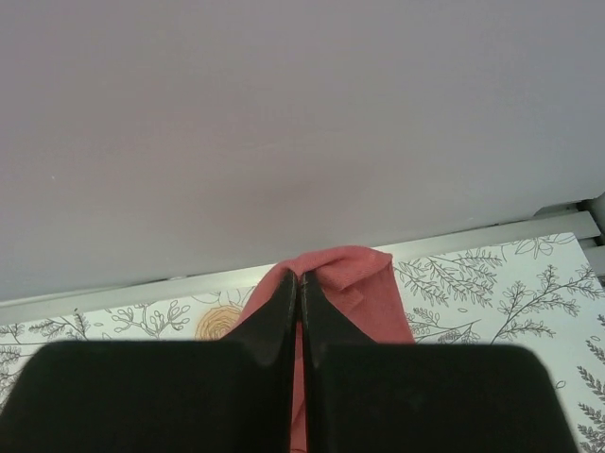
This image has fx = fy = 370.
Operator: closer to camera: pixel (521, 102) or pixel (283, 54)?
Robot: Pixel (283, 54)
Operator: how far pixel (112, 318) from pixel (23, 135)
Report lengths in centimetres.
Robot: 15.3 cm
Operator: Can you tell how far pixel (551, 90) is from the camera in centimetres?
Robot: 16.4 cm
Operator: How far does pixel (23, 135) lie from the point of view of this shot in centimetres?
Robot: 14.3 cm
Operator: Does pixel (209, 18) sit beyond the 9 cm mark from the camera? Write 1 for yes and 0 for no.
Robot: 1
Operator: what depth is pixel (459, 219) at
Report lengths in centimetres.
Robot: 26.6 cm
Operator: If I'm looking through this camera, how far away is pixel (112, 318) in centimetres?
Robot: 25.7 cm
